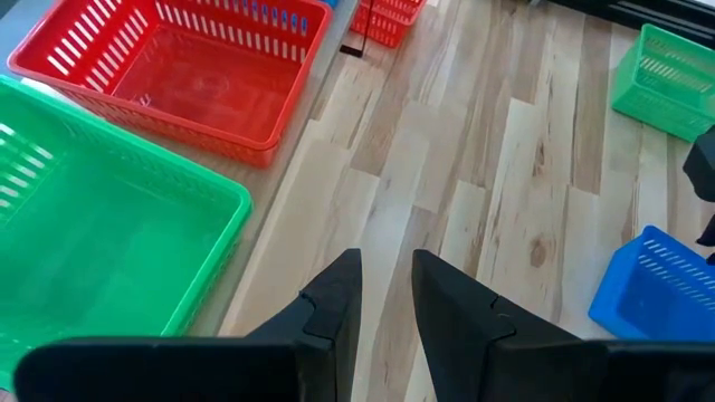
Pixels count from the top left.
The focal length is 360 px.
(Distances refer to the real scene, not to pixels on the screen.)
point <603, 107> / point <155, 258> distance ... 56.5 cm.
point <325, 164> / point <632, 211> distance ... 38.6 cm.
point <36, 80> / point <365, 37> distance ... 37.1 cm.
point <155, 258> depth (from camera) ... 21.6 cm.
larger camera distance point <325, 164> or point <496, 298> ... Point <325, 164>.
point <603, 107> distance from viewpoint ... 49.7 cm.
